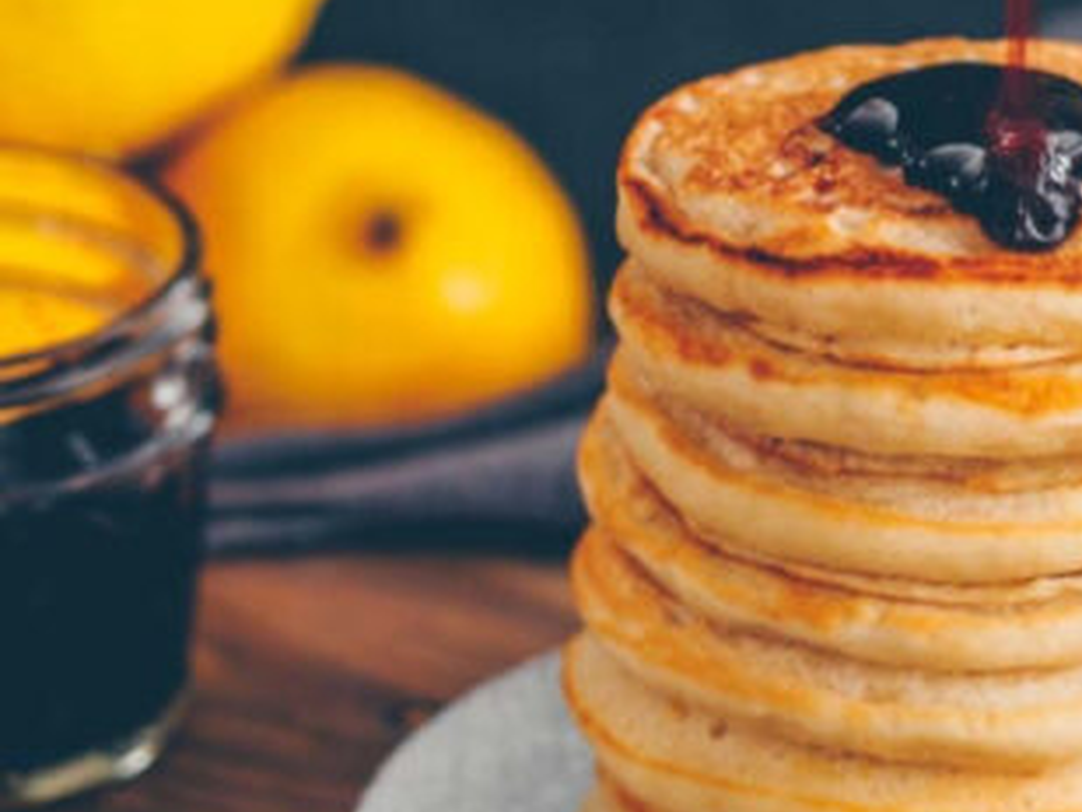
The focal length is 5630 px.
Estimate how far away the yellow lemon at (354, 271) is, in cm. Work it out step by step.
Edges: (204, 247), (588, 249)
True size ≈ 6.0 cm
Size in the image = sqrt((588 - 204)^2 + (249 - 247)^2) = 384 px
Distance from the camera = focal length * true size / size in the image = 5630 * 6.0 / 384 = 88.0 cm
